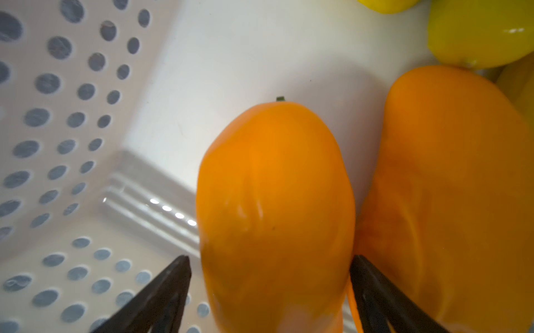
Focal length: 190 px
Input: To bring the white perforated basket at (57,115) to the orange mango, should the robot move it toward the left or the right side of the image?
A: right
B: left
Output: A: right
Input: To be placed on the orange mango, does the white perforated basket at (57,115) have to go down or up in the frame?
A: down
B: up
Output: A: down
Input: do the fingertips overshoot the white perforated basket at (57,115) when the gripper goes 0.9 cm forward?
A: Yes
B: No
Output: B: No
